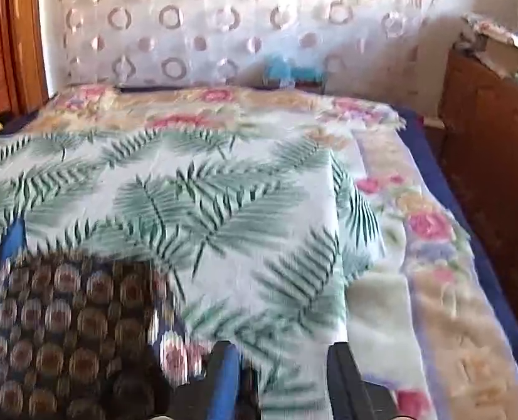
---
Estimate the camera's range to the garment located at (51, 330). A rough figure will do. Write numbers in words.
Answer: Sixteen centimetres.
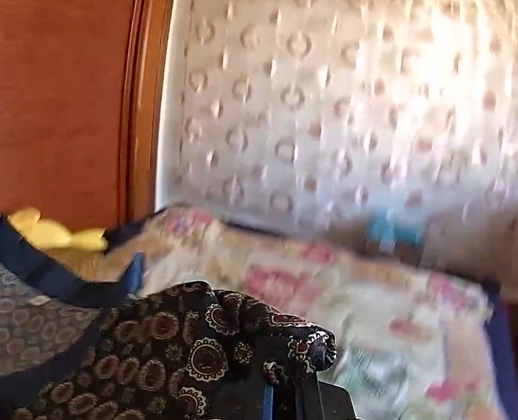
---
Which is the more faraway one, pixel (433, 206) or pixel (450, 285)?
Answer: Pixel (433, 206).
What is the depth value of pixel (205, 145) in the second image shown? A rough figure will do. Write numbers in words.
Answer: Two hundred thirty-nine centimetres.
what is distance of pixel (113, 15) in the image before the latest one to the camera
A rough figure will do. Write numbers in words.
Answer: One hundred ninety-two centimetres.
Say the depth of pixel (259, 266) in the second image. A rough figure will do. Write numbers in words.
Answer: One hundred thirty-seven centimetres.
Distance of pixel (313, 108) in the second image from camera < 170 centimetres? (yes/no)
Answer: No.
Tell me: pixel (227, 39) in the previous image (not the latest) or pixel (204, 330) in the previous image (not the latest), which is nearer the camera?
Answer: Pixel (204, 330) in the previous image (not the latest).
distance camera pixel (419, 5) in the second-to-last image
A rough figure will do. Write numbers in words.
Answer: One hundred seventy-two centimetres.
